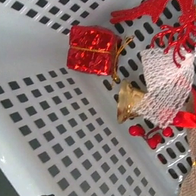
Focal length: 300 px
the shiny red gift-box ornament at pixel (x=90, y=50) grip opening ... 0.039 meters
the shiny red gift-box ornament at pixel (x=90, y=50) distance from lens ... 0.220 meters
